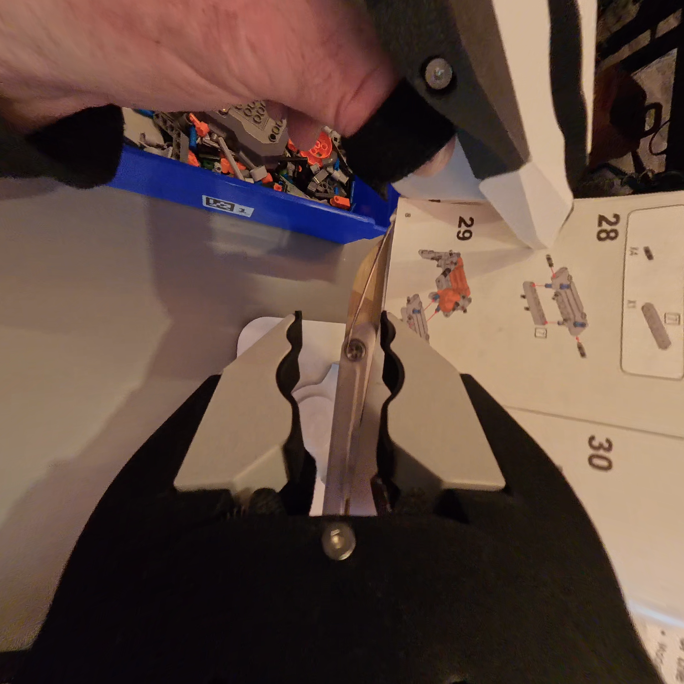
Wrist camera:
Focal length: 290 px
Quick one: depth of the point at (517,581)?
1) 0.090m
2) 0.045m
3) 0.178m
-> 2
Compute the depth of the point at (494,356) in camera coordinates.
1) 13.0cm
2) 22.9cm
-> 1
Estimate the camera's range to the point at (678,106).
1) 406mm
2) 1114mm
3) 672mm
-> 2
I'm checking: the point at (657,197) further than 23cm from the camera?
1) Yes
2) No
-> 2
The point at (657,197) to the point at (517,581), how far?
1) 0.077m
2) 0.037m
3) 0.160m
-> 3
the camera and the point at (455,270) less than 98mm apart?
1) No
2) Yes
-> 1
